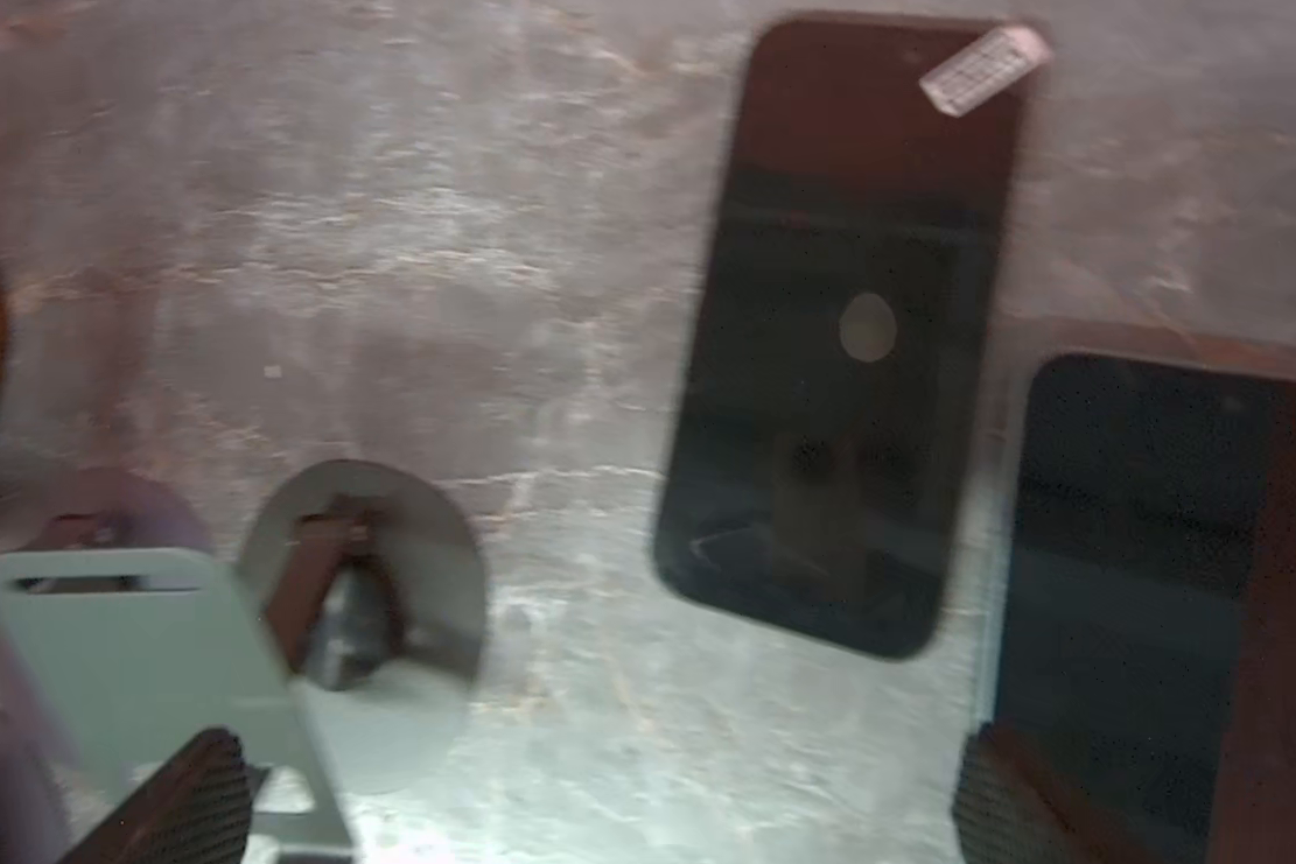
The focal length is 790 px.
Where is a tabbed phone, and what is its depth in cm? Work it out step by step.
Pixel: (829, 342)
Edges: (788, 631), (903, 17)
Apparent span = √((903 - 788)² + (631 - 17)²) = 625 px
Physical span ≈ 14.9 cm
Depth = focal length · physical span / apparent span = 790 · 14.9 / 625 = 18.8 cm
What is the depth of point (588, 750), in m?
0.204
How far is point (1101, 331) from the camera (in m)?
0.191
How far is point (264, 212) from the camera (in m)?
0.257
